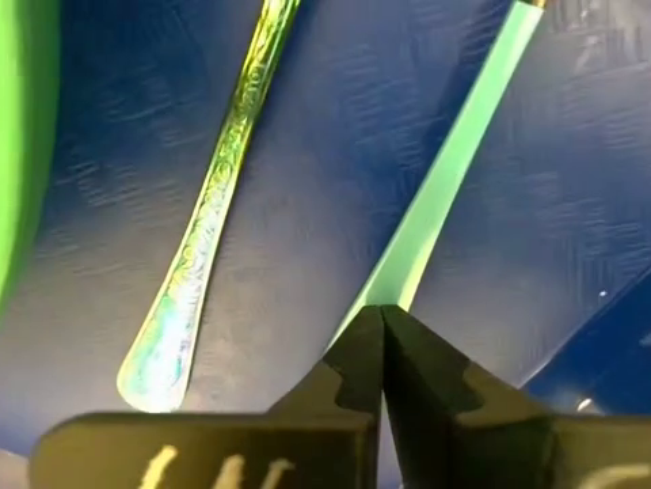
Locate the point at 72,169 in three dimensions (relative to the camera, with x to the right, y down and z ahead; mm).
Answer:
(-55, -16, 97)

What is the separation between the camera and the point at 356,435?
0.03m

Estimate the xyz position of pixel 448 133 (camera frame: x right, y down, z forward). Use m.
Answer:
(0.025, -0.022, 0.088)

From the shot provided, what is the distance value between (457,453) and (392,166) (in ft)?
0.19

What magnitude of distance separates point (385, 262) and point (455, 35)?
0.163ft

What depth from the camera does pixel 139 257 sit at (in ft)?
0.36

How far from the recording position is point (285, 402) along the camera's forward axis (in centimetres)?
6.1

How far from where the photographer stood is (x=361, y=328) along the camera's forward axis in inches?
3.48

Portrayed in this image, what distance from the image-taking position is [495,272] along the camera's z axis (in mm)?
103

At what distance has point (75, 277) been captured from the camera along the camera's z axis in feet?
0.37

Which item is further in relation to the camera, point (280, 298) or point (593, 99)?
point (280, 298)

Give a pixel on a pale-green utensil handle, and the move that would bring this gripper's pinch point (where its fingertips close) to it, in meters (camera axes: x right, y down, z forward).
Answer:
(444, 177), offset (0.012, -0.033, -0.016)

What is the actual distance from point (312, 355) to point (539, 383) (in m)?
0.06

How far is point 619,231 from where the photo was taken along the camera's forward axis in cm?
9.5

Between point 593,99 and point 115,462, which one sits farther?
point 593,99

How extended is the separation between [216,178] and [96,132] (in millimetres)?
26

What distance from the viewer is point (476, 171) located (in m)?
0.09

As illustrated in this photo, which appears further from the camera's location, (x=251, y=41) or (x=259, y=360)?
(x=259, y=360)
